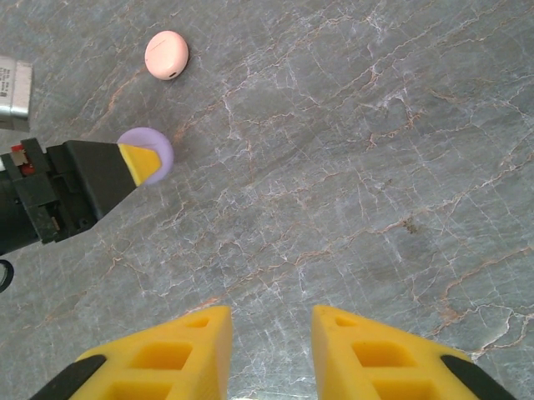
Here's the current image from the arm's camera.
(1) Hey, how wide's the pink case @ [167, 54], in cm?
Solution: Best guess: 4.8 centimetres.
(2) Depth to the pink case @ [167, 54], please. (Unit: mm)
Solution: Its depth is about 330 millimetres.
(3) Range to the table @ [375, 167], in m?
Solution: That's 0.253 metres.
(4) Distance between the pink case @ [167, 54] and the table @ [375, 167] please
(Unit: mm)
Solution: They're about 236 millimetres apart.
